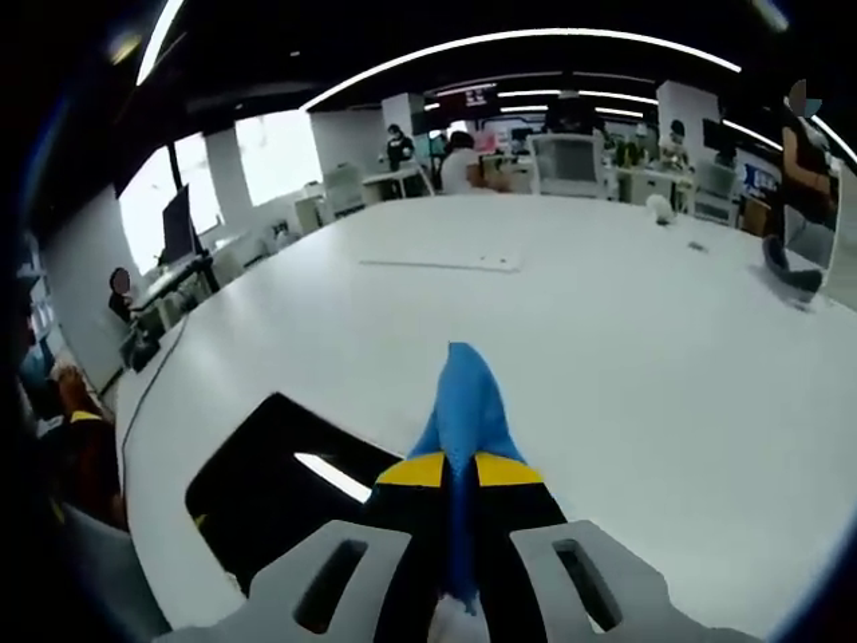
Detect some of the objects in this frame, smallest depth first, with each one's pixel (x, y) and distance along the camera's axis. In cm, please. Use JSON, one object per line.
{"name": "small white object", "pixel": [656, 204], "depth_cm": 56.0}
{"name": "gray office chair", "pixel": [564, 164], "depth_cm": 142.4}
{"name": "gray office chair", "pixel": [226, 268], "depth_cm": 158.7}
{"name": "gray office chair", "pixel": [343, 185], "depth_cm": 317.1}

